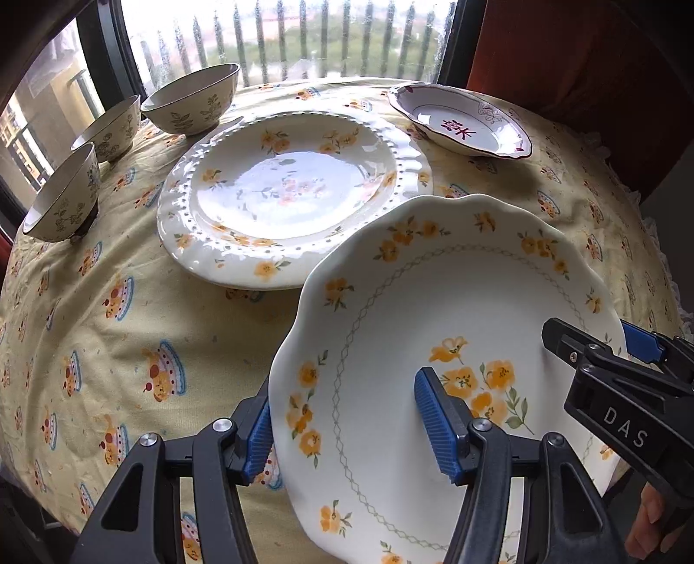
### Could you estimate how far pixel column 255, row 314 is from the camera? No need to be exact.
About 16 centimetres.

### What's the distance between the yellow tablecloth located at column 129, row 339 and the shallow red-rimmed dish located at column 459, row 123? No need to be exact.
My estimate is 41 centimetres.

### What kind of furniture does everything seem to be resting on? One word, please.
Table

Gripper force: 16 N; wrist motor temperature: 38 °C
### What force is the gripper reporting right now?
16 N

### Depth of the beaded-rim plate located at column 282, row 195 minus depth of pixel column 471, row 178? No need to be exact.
-3 centimetres.

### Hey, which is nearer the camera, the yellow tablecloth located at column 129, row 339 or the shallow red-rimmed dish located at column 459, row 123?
It looks like the yellow tablecloth is nearer.

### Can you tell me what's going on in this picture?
Black grippers with blue pads are at a large floral plate, with more plates and some bowls on a patterned cloth by a window.

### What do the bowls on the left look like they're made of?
They look like they are made of glazed ceramic.

